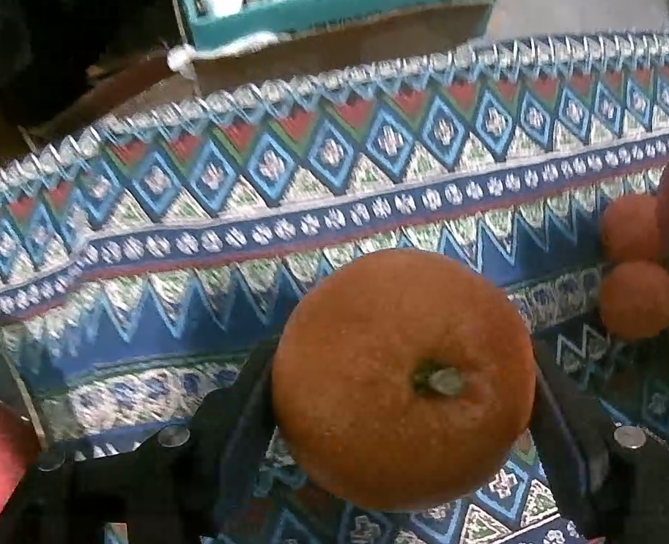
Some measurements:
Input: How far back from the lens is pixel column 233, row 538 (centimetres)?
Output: 18.0cm.
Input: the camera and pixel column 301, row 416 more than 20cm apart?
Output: No.
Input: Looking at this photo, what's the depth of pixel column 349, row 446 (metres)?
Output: 0.082m.
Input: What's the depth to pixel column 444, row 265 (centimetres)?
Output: 9.8cm.
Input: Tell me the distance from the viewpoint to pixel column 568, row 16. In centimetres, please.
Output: 84.3cm.
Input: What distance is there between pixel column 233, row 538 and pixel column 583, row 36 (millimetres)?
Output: 410mm.
